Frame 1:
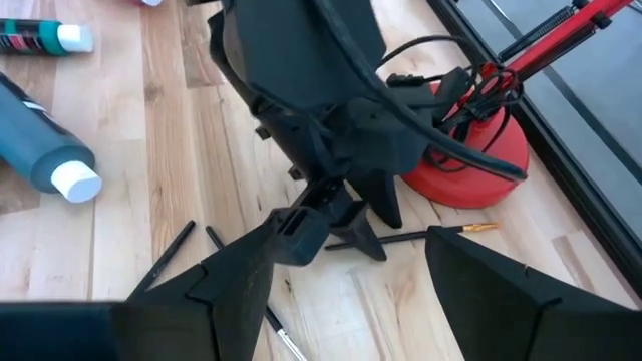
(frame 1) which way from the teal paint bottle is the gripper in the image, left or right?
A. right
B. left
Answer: A
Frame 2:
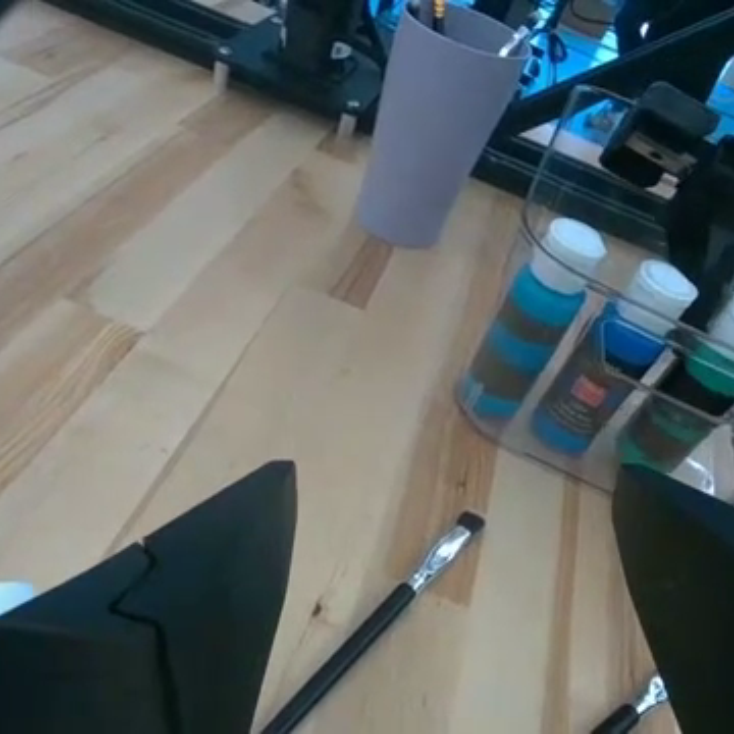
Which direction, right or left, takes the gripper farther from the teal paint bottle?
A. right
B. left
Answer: B
